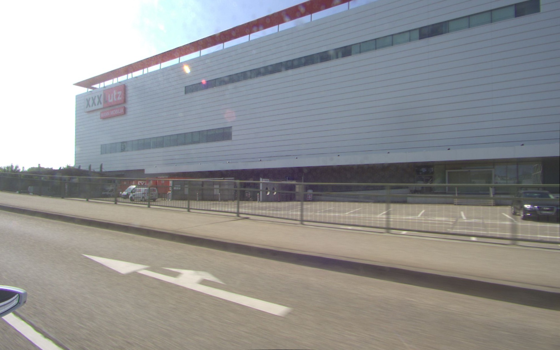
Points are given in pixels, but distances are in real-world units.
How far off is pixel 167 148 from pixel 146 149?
732 centimetres

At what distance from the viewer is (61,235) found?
763 cm

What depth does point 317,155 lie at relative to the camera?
44.7 m

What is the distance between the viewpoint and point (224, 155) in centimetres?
5414

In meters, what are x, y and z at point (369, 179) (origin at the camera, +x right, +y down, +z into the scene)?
(12.81, -0.06, 41.37)

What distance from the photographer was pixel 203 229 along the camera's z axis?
7533 millimetres

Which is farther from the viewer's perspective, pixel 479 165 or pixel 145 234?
pixel 479 165

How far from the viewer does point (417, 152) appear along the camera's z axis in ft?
124

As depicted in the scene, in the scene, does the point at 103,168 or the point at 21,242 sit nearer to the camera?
the point at 21,242

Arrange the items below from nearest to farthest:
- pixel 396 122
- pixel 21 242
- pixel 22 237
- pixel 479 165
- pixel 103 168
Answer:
pixel 21 242
pixel 22 237
pixel 479 165
pixel 396 122
pixel 103 168

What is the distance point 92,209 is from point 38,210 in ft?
6.26

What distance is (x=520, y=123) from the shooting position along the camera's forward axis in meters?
32.5

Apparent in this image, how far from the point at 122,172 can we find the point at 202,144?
94.4 feet

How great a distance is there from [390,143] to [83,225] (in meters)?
37.5

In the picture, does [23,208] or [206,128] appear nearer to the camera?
[23,208]

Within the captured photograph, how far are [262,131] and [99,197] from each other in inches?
1461

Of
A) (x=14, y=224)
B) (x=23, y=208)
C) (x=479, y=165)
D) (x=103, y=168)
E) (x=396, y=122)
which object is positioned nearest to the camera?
(x=14, y=224)

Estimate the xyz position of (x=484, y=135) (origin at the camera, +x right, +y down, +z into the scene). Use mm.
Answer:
(24304, -5183, 34105)

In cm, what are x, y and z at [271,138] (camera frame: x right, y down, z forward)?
(-156, -697, 4905)

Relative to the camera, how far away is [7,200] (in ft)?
46.3

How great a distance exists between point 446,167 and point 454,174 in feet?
4.45

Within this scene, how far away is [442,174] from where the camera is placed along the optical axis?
3665cm

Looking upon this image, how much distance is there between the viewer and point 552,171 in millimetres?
31526
